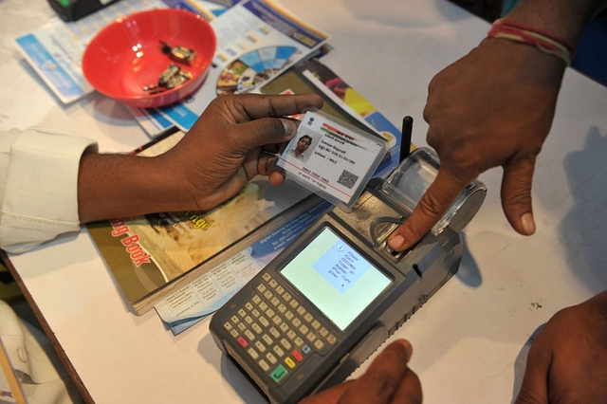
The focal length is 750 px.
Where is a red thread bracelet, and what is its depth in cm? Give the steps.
Position in the image: (533, 38)
Edge pixels: (493, 25), (574, 52)
Size in the image = √((574 − 493)² + (52 − 25)²) = 85 px
Physical size ≈ 7.2 cm
Depth = focal length × physical size / size in the image = 750 × 7.2 / 85 = 63.5 cm
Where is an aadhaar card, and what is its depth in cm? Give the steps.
Position in the image: (332, 157)
Edge pixels: (287, 144), (375, 169)
Size in the image = √((375 − 287)² + (169 − 144)²) = 91 px
Physical size ≈ 8.6 cm
Depth = focal length × physical size / size in the image = 750 × 8.6 / 91 = 70.9 cm
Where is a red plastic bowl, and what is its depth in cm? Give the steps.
Position in the image: (146, 57)
Edge pixels: (84, 74), (214, 36)
Size in the image = √((214 − 84)² + (74 − 36)²) = 135 px
Physical size ≈ 16.1 cm
Depth = focal length × physical size / size in the image = 750 × 16.1 / 135 = 89.4 cm
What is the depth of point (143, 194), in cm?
74.5
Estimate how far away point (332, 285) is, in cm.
64.1
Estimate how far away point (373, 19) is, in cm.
92.2
